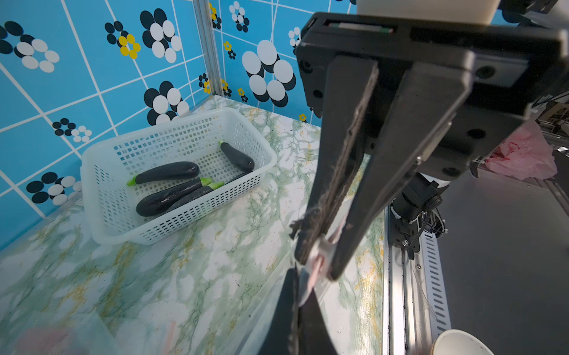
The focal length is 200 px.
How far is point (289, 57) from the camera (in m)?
0.716
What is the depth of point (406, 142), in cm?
7.0
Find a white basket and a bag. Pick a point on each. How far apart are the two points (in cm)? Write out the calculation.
White basket: at (186, 138), depth ≈ 55.7 cm
Bag: at (522, 159), depth ≈ 64.3 cm
Difference across the image ≈ 104.3 cm
Depth difference = 64.3 - 55.7 = 8.6 cm
Distance = √(difference across the image² + depth difference²) = √(104.3² + 8.6²) = 104.7 cm
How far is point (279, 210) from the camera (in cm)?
50.8
